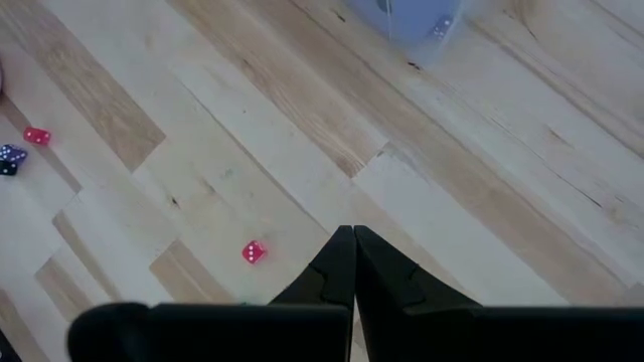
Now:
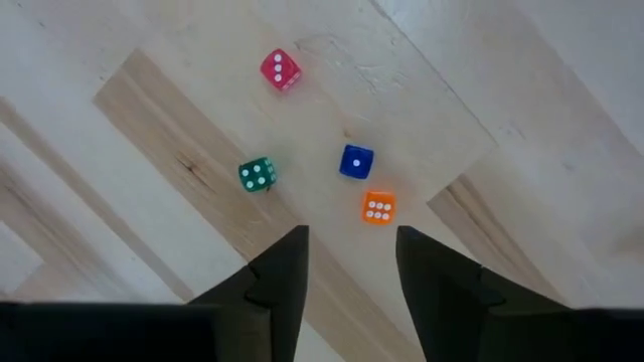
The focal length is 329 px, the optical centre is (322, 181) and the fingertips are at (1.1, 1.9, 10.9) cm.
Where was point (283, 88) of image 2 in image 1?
[253, 263]
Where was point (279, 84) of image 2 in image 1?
[251, 262]
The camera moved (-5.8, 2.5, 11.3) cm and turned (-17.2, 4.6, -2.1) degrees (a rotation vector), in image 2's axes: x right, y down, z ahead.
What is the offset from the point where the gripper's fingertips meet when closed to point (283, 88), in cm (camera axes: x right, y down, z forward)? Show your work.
Match in image 1: (253, 263)
Lens distortion: small
With the camera's turn undone = (253, 263) rotated by (17.2, -4.6, 2.1) degrees = (226, 160)
Disparity in y = 160 − 88 = 72 px
Pixels from centre = 160 − 181 = -21 px
Depth = (focal length × move down − pixels from centre × move ahead) / disparity = (329 × 2.5 − (-21) × 11.3) / 72 = (822.5 − (-237.3)) / 72 = 1059.8 / 72 = 14.7 cm
Right of the camera = (x − centre x) × depth / focal length = (283 − 322) × 14.7 / 329 = -1.7 cm
Down from the camera = (y − centre y) × depth / focal length = (88 − 181) × 14.7 / 329 = -4.2 cm
Offset = (right, down, depth) − fingertips = (-1.7, -4.2, 14.7) − (1.1, 1.9, 10.9) = (-2.8, -6.1, 3.8) cm
If I closed now, would that point be between the fingertips? no
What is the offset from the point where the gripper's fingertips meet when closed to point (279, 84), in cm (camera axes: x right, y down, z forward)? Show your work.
Match in image 1: (251, 262)
Lens distortion: small
With the camera's turn undone = (251, 262) rotated by (17.2, -4.6, 2.1) degrees = (224, 159)
Disparity in y = 159 − 84 = 75 px
Pixels from centre = 159 − 181 = -22 px
Depth = (focal length × move down − pixels from centre × move ahead) / disparity = (329 × 2.5 − (-22) × 11.3) / 75 = (822.5 − (-248.6)) / 75 = 1071.1 / 75 = 14.3 cm
Right of the camera = (x − centre x) × depth / focal length = (279 − 322) × 14.3 / 329 = -1.9 cm
Down from the camera = (y − centre y) × depth / focal length = (84 − 181) × 14.3 / 329 = -4.2 cm
Offset = (right, down, depth) − fingertips = (-1.9, -4.2, 14.3) − (1.1, 1.9, 10.9) = (-3.0, -6.1, 3.4) cm
If I closed now, would that point be between the fingertips? no
